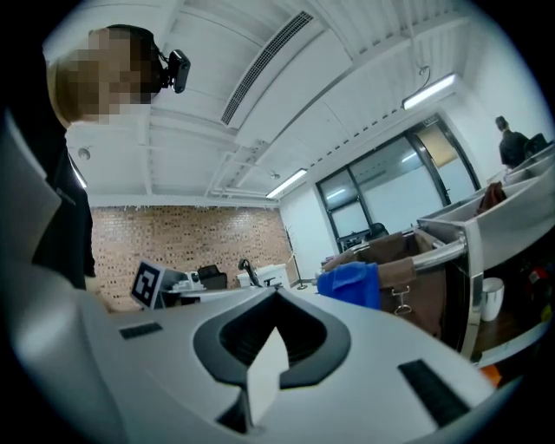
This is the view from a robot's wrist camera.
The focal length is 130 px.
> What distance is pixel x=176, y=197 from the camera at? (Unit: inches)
Roughly 99.8 inches from the viewpoint.
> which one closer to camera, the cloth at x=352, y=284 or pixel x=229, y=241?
Pretty sure it's the cloth at x=352, y=284.
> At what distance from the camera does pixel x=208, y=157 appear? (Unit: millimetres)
2075 millimetres.
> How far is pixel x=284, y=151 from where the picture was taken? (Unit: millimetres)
I'd estimate 2430 millimetres.
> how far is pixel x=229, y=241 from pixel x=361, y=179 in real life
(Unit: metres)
Best guess: 3.560 metres.
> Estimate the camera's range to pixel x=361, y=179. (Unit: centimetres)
Maybe 280.3 centimetres.
